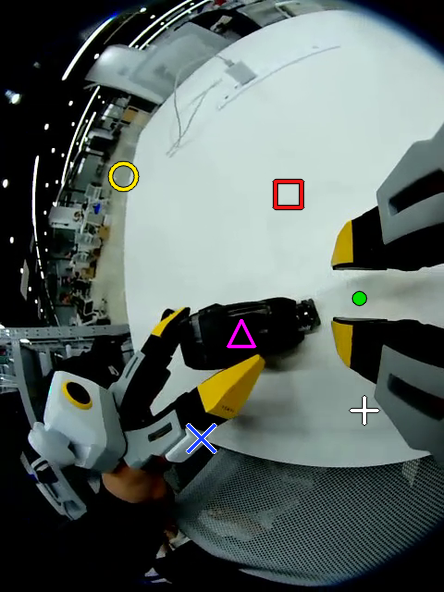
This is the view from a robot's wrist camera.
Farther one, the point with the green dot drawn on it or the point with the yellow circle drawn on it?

I'd go with the point with the yellow circle drawn on it.

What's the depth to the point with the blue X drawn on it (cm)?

The depth is 9.3 cm.

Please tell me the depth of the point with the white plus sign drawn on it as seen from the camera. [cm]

Estimated at 12.2 cm.

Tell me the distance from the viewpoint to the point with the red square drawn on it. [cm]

Somewhere near 16.9 cm.

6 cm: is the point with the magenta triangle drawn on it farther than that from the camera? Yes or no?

Yes.

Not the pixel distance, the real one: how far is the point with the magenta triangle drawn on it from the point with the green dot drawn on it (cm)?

It's about 9.8 cm.

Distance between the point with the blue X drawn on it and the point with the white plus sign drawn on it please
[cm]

They're about 13.9 cm apart.

